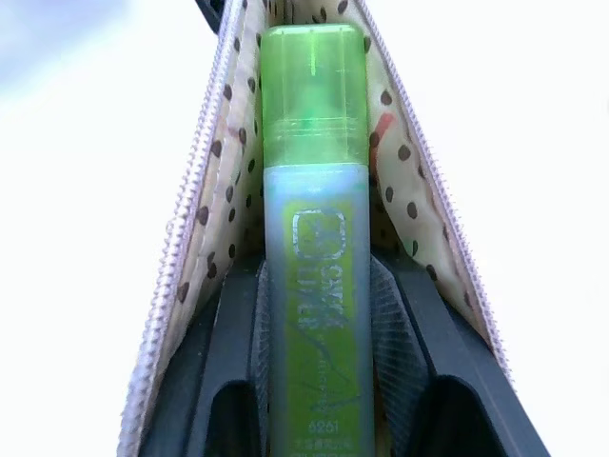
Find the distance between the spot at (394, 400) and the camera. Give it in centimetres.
Close to 7 centimetres.

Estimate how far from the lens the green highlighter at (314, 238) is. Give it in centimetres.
Around 8 centimetres.

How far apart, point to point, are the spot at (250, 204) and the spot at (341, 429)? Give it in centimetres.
Roughly 5 centimetres in a straight line.

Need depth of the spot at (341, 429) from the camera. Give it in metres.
Depth: 0.08 metres.

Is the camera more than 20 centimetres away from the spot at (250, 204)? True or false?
False

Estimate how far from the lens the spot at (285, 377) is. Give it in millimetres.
Somewhere near 78 millimetres.

